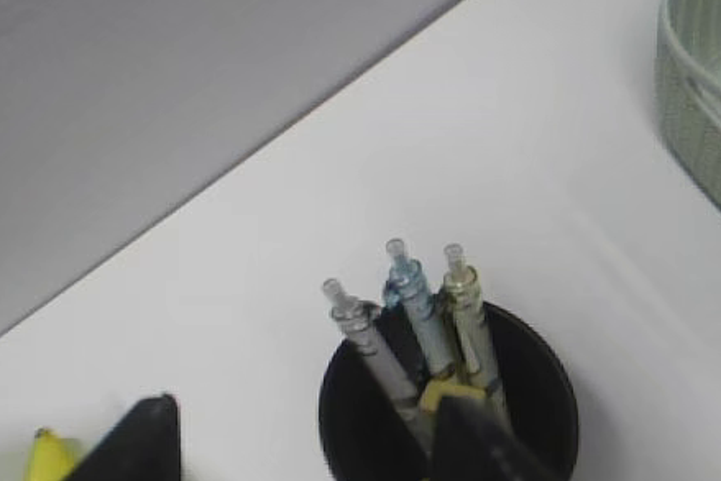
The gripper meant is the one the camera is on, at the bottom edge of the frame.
Suppose you drive the end effector forward by 29 cm. Would you still come up short of the pen holder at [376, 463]? No.
how far r the fingers from the banana 22.6 cm.
Left of the end effector or right of it, where's the pen holder? Right.
